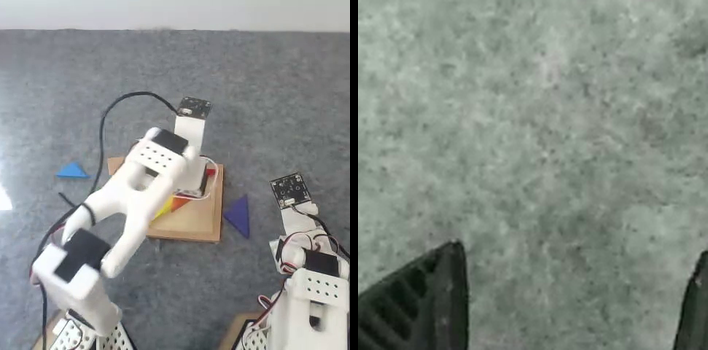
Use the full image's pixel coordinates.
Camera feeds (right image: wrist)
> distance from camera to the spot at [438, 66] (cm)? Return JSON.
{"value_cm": 12.4}
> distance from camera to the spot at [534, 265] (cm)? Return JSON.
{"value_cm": 13.1}
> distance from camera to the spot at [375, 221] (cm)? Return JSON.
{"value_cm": 12.4}
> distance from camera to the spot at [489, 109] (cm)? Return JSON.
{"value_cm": 12.6}
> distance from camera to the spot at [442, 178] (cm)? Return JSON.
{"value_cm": 12.6}
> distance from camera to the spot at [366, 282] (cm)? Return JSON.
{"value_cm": 12.6}
